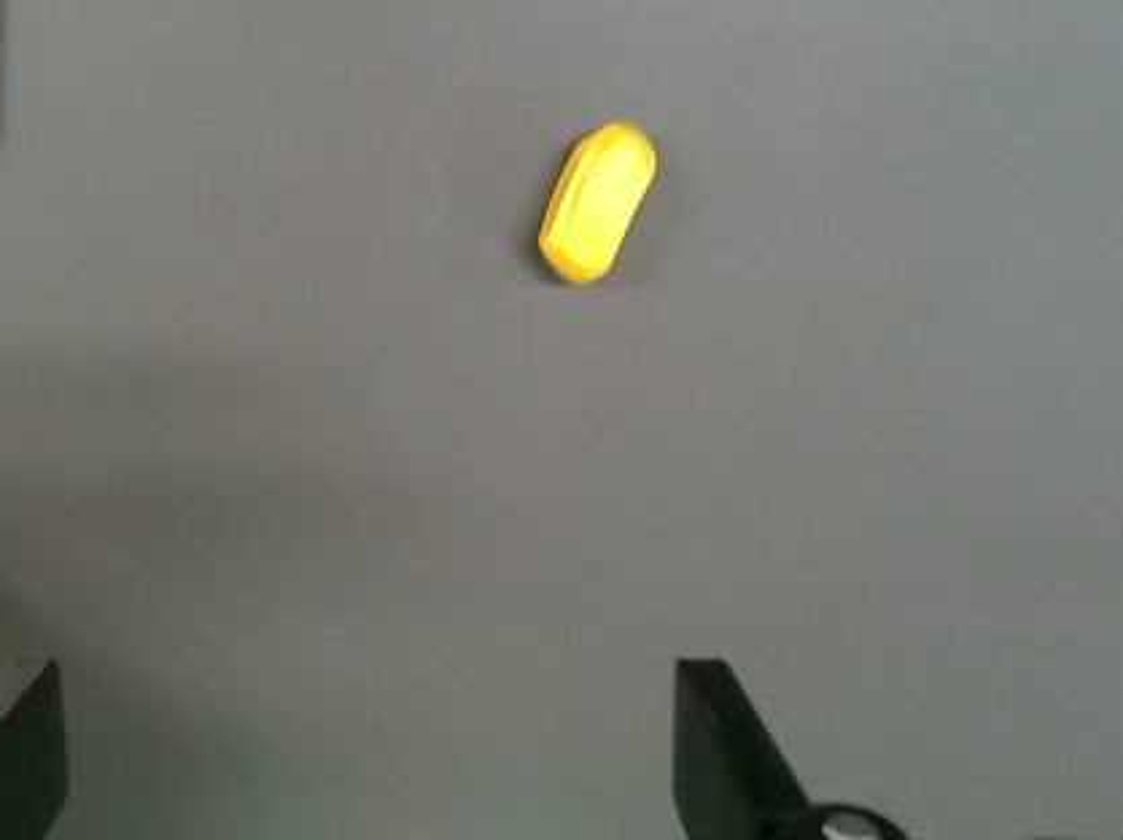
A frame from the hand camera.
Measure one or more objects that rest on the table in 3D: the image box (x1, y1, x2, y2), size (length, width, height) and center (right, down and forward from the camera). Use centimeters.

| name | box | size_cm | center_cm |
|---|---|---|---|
| yellow eraser | [539, 121, 657, 283] | [8.0, 4.0, 4.5] | [1.5, -11.4, 53.4] |

